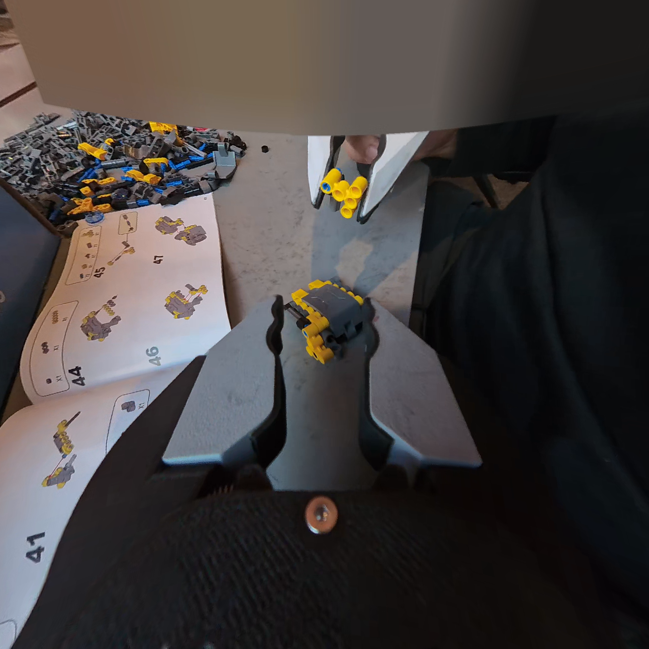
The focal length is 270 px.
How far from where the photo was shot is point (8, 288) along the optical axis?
0.613ft

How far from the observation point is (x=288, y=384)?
0.174m

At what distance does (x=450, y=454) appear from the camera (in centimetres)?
6.4

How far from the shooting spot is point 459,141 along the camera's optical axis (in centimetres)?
28.4

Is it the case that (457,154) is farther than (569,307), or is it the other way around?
(457,154)

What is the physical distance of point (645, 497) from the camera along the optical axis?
13.5 cm

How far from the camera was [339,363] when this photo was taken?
0.594ft

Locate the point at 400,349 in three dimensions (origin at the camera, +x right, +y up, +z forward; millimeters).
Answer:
(27, -9, 95)

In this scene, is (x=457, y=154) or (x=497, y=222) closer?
(x=497, y=222)

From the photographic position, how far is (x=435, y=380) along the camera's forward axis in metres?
0.083

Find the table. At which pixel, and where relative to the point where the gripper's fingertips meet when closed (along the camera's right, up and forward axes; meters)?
(267, 228), offset (-0.051, 0.072, 0.094)

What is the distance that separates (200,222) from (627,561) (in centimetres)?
37.8

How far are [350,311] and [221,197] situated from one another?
190 millimetres

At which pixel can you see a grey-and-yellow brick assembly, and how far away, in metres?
(328, 318), 0.170 metres

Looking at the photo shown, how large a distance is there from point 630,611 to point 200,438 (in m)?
0.293

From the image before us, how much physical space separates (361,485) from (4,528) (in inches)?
6.68

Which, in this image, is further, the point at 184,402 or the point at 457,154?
the point at 457,154

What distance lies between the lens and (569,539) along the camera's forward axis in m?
0.179

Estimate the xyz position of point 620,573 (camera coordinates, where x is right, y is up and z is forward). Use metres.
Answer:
(0.176, -0.148, 0.162)
